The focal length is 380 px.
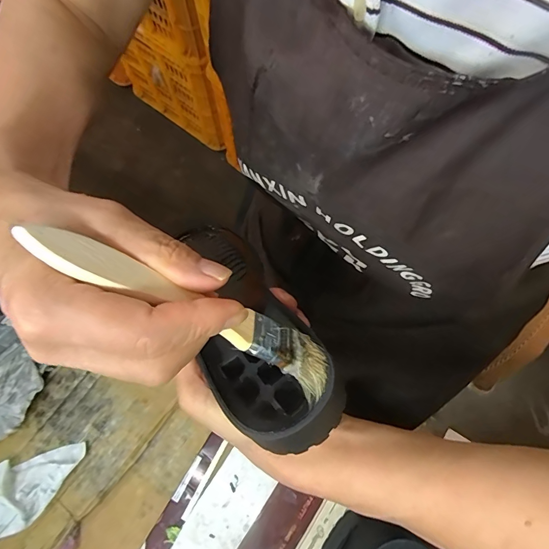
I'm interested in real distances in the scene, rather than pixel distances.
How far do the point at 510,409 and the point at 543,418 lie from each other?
0.270 ft

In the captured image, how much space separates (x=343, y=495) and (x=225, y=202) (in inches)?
45.97

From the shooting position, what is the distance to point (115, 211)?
0.165 m

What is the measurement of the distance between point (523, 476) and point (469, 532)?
0.039 m

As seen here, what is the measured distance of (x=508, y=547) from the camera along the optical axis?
178 millimetres

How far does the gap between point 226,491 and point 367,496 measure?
18.7 centimetres

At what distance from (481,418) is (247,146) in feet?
4.041

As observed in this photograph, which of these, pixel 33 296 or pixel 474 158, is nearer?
pixel 33 296

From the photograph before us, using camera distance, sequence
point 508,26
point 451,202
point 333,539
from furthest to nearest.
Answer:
point 333,539 > point 451,202 > point 508,26

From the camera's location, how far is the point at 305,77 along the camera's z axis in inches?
6.88

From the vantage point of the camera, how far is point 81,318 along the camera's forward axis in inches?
5.40

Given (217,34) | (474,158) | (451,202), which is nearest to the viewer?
(474,158)

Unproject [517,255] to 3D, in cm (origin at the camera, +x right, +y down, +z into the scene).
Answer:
(11.9, -0.9, 18.8)

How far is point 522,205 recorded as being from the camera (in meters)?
0.167

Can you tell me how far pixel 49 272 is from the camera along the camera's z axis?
14.3cm

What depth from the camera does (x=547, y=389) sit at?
1094 mm

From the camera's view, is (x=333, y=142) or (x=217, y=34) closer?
(x=333, y=142)

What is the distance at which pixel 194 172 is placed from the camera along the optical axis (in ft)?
4.135

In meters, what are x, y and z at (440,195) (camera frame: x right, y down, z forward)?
(0.078, -0.037, 0.181)

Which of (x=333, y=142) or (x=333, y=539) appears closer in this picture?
(x=333, y=142)

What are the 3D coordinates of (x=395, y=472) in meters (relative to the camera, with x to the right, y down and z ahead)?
(0.068, 0.111, 0.210)

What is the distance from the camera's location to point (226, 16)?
227 millimetres

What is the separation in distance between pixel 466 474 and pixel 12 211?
250mm
